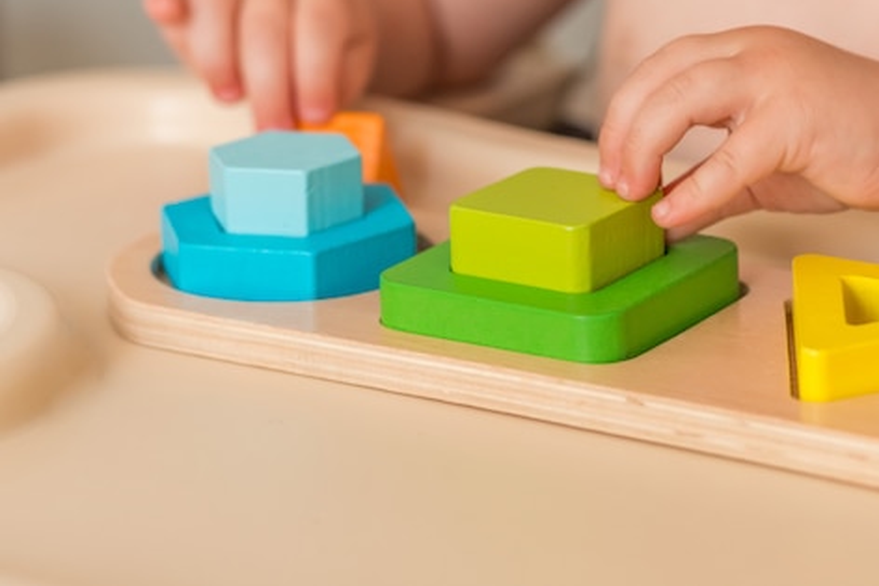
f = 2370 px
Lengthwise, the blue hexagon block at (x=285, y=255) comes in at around 6.1 cm.
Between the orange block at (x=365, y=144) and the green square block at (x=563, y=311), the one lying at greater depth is the orange block.
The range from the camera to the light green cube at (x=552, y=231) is 53.7 cm.
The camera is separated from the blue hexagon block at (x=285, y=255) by 56.6 cm.
